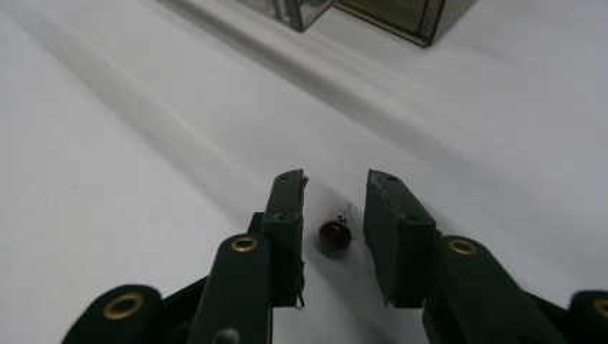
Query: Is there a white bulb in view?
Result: No
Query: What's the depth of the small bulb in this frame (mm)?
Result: Its depth is about 111 millimetres.
